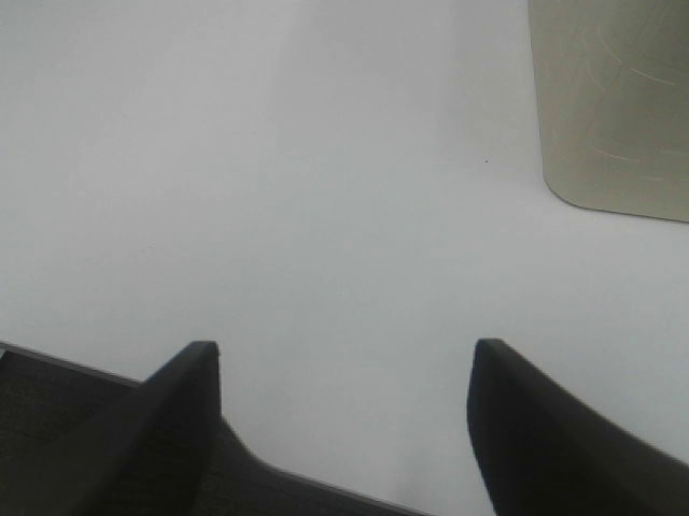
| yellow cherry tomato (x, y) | yellow cherry tomato not visible |
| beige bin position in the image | (614,106) |
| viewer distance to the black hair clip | can't see any black hair clip |
